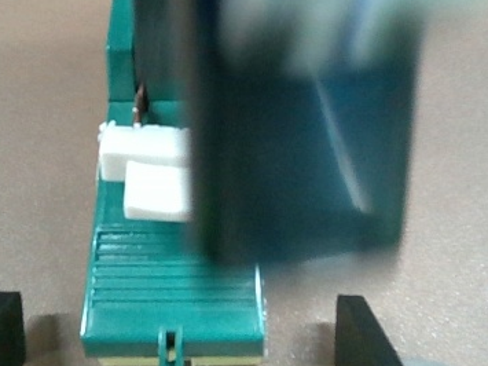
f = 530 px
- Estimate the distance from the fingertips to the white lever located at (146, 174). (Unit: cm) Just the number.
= 6.2
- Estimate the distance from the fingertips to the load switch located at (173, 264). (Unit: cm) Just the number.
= 4.4
